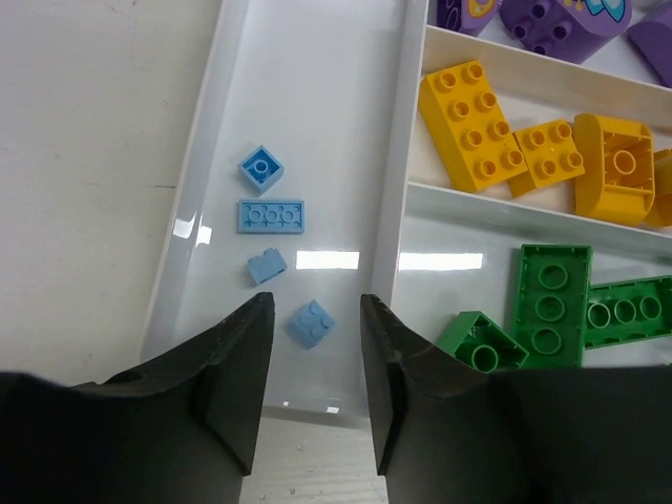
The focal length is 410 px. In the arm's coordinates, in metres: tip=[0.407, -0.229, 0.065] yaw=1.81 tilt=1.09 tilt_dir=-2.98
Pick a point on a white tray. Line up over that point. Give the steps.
White tray: at (309, 79)
Going straight down, the gripper lands at: (311, 310)
Gap right in the image ≈ -0.002 m
Gap up in the image ≈ 0.123 m
Image right, in the arm's axes = (cos(yaw), sin(yaw)) = (cos(1.81), sin(1.81)) = (-0.237, 0.972)
Image up, in the arm's axes = (-sin(yaw), cos(yaw)) = (-0.972, -0.237)
Move = gap right * image right + gap up * image up = -0.002 * (-0.237, 0.972) + 0.123 * (-0.972, -0.237) = (-0.119, -0.031) m
Goal = tip + move = (0.407, -0.229) + (-0.119, -0.031) = (0.288, -0.260) m
Distance to move = sqrt((-0.119)^2 + (-0.031)^2) = 0.123 m
Lined up already (within 0.02 m)? 0.123 >= 0.02, so no
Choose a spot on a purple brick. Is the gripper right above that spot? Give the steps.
Purple brick: at (568, 30)
Going straight down, the gripper lands at: (311, 310)
Gap right in the image ≈ 0.131 m
Gap up in the image ≈ 0.144 m
Image right, in the arm's axes = (cos(yaw), sin(yaw)) = (cos(1.81), sin(1.81)) = (-0.237, 0.972)
Image up, in the arm's axes = (-sin(yaw), cos(yaw)) = (-0.972, -0.237)
Move = gap right * image right + gap up * image up = 0.131 * (-0.237, 0.972) + 0.144 * (-0.972, -0.237) = (-0.171, 0.093) m
Goal = tip + move = (0.407, -0.229) + (-0.171, 0.093) = (0.236, -0.136) m
Distance to move = sqrt((-0.171)^2 + 0.093^2) = 0.195 m
Lined up (within 0.02 m)? 0.195 >= 0.02, so no
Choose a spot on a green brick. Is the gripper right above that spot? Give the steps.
Green brick: at (553, 277)
Going straight down, the gripper lands at: (311, 310)
Gap right in the image ≈ 0.120 m
Gap up in the image ≈ 0.017 m
Image right, in the arm's axes = (cos(yaw), sin(yaw)) = (cos(1.81), sin(1.81)) = (-0.237, 0.972)
Image up, in the arm's axes = (-sin(yaw), cos(yaw)) = (-0.972, -0.237)
Move = gap right * image right + gap up * image up = 0.120 * (-0.237, 0.972) + 0.017 * (-0.972, -0.237) = (-0.045, 0.113) m
Goal = tip + move = (0.407, -0.229) + (-0.045, 0.113) = (0.362, -0.116) m
Distance to move = sqrt((-0.045)^2 + 0.113^2) = 0.122 m
Lined up (within 0.02 m)? 0.122 >= 0.02, so no
